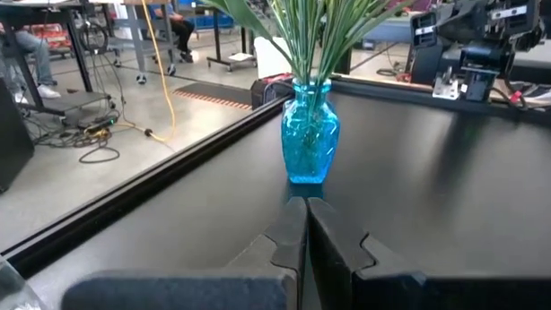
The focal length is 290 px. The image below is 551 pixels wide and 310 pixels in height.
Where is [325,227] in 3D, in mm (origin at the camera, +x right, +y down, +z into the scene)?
(14, 20, 79)

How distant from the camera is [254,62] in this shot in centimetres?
472.8

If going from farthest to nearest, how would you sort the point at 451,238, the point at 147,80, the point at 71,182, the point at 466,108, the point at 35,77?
1. the point at 147,80
2. the point at 35,77
3. the point at 71,182
4. the point at 466,108
5. the point at 451,238

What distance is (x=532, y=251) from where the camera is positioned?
10.74 inches

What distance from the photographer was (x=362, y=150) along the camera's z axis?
45.7 cm

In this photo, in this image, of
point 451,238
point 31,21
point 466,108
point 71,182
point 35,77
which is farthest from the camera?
point 35,77

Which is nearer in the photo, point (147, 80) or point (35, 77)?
point (35, 77)

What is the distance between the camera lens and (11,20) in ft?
7.704

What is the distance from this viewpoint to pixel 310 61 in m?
0.314

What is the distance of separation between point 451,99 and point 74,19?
10.779 ft

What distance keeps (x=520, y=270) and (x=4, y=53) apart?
11.563ft

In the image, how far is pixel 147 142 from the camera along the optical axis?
2.388 meters

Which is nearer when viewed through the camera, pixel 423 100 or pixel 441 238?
pixel 441 238

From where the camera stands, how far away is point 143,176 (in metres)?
0.368

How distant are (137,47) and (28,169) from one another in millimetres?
2318

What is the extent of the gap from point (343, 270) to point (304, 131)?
0.274 metres

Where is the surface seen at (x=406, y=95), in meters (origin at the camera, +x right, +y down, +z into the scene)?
(0.306, -0.140, 0.675)

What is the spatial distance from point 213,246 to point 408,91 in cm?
59.7

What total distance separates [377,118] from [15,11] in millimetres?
3066

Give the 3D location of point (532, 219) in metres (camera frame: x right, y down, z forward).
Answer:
(0.285, 0.072, 0.313)

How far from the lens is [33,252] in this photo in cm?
26.6

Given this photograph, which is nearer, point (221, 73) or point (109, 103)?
point (109, 103)

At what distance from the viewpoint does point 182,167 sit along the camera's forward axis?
1.330 ft
